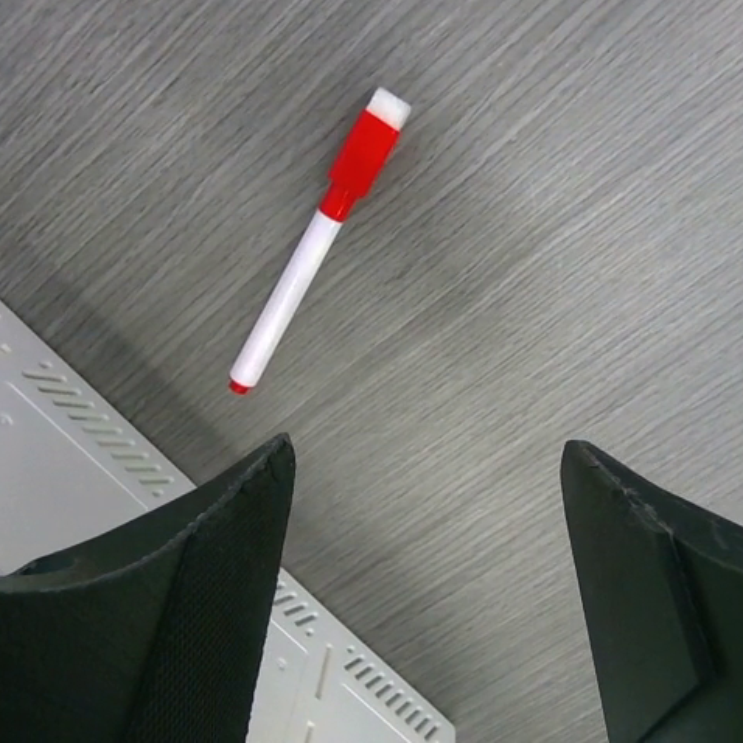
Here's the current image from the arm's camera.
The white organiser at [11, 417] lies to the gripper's left.
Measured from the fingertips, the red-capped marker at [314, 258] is 3.3 inches away.
